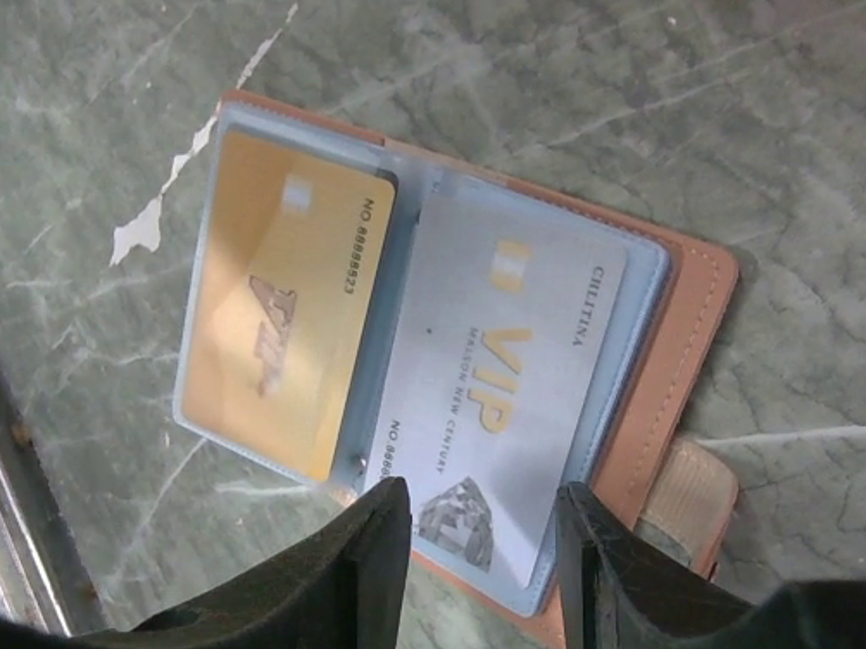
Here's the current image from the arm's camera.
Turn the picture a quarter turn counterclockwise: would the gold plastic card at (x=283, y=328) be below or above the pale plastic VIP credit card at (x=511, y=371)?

below

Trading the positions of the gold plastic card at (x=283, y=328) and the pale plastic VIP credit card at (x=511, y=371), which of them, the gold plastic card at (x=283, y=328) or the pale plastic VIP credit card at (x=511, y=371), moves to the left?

the pale plastic VIP credit card

